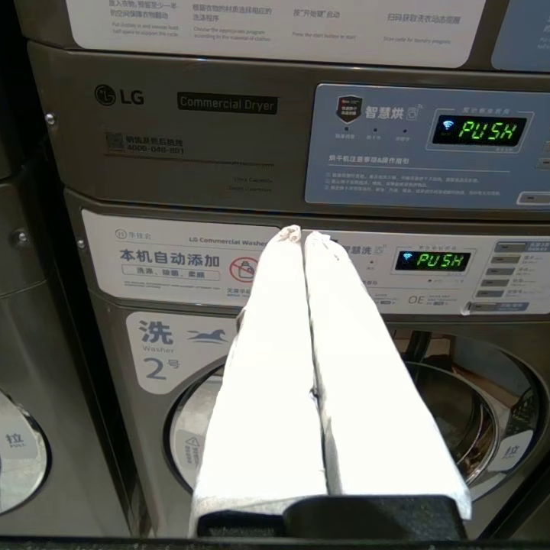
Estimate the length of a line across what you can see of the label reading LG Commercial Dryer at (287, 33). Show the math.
Real span ≈ 28.5 cm
Edge pixels: (72, 33), (475, 33)
Span in pixels = 475 - 72 = 403 px
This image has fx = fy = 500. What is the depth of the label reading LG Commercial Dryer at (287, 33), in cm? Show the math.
Depth = focal length * real span / span in pixels = 500 * 28.5 / 403 = 35.4 cm
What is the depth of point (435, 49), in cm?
35.6
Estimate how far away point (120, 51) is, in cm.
36.5
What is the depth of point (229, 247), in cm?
48.0
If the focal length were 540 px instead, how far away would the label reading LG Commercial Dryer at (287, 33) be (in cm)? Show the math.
Depth = focal length * real span / span in pixels = 540 * 28.5 / 403 = 38.2 cm
